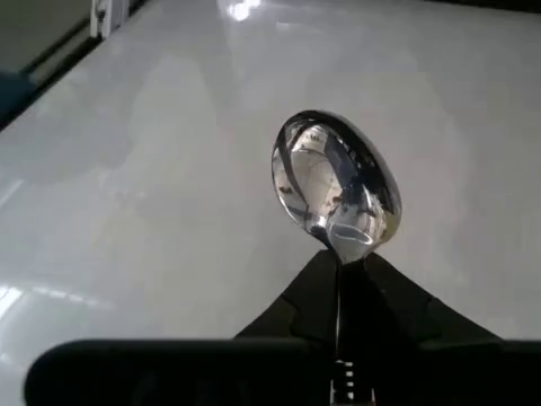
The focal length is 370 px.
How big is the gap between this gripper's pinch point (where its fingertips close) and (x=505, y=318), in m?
0.080

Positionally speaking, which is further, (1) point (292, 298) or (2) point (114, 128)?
(2) point (114, 128)

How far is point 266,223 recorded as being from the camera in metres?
0.176

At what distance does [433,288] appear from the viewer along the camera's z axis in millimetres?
145

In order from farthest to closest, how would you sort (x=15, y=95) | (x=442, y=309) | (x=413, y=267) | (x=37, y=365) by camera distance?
(x=15, y=95), (x=413, y=267), (x=442, y=309), (x=37, y=365)

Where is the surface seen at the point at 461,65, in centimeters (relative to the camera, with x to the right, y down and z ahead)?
(12.2, -8.7, 21.8)

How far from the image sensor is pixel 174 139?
8.65 inches

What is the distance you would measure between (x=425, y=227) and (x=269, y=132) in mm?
101

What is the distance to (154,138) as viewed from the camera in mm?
223

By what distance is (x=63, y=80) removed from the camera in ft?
0.886

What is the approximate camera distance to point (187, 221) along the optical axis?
7.28 inches

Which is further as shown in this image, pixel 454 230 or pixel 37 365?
pixel 454 230

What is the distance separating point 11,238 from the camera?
0.196 metres

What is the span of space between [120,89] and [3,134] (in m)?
0.075

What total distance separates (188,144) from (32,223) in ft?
0.292

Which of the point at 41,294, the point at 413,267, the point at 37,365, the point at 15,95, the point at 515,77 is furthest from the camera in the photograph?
the point at 15,95

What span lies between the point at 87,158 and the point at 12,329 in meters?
0.097

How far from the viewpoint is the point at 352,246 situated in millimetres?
99

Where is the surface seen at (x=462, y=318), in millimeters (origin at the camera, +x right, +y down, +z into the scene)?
(35, 21, 62)

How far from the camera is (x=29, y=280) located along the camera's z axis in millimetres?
181

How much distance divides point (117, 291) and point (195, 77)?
149mm

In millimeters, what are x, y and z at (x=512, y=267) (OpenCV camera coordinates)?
(104, 28, 144)

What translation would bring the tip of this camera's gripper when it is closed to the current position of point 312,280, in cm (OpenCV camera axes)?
(-1.3, -0.2, -2.6)

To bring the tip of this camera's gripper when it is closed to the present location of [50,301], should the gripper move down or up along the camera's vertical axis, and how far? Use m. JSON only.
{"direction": "down", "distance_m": 0.025}

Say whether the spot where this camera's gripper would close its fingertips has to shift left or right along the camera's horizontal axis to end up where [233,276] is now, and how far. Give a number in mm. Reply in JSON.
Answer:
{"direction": "left", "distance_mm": 38}

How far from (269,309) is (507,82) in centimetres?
21.7

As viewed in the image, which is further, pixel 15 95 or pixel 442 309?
pixel 15 95
